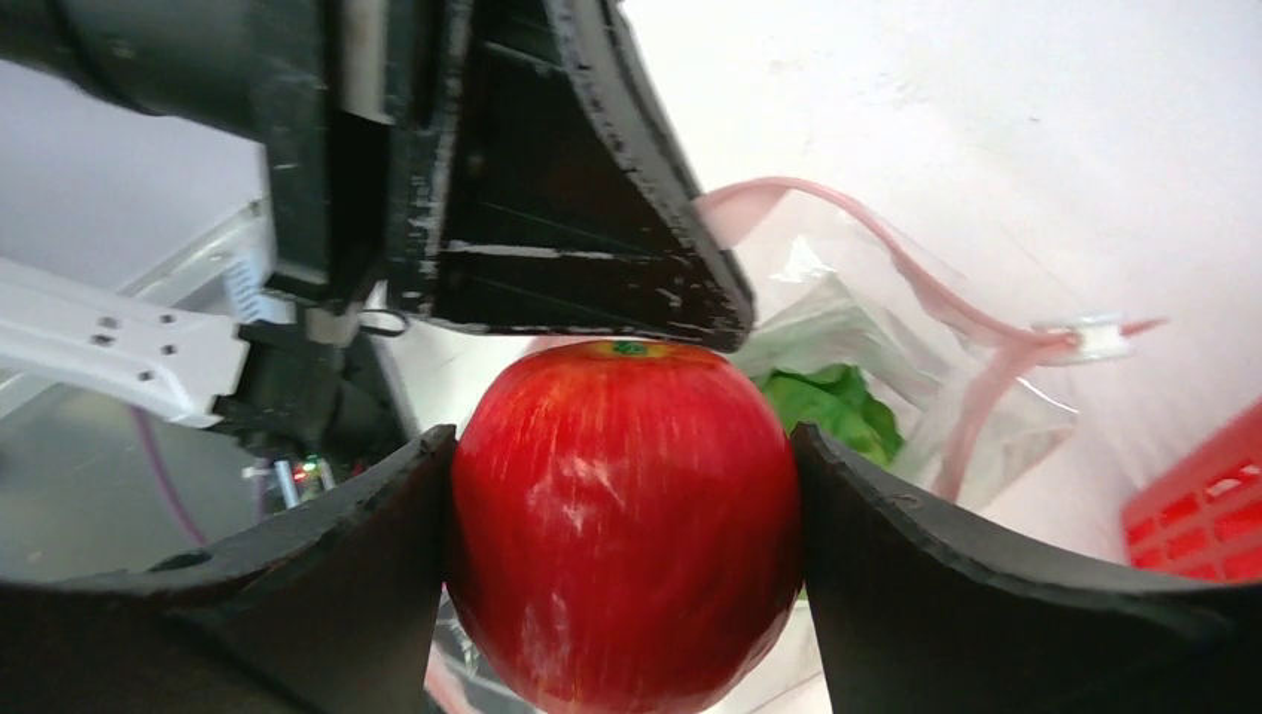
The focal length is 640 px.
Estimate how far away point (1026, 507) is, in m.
0.38
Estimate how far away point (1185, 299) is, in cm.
40.0
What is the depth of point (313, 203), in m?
0.11
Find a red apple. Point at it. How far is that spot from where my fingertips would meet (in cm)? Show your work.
Where the fingertips would meet: pixel (626, 439), depth ≈ 14.9 cm
Red apple: pixel (624, 568), depth ≈ 10.3 cm
Forward = object depth - fingertip depth = 10.3 - 14.9 = -4.6 cm
Right of the fingertips ≈ 0.0 cm
Down from the fingertips ≈ 1.5 cm
Total distance = sqrt(forward^2 + right^2 + down^2) = sqrt((-4.6)^2 + 0.0^2 + 1.5^2) = 4.8 cm
